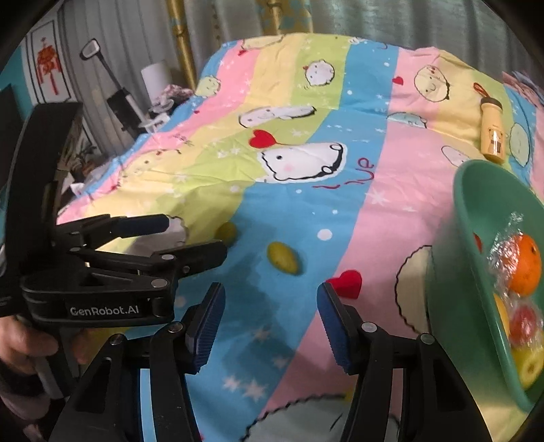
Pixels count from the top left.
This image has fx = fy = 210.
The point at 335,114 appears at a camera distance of 14.6 inches.
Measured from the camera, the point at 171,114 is 23.8 inches away.
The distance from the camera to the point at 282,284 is 6.2 inches.
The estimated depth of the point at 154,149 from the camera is 15.0 inches.
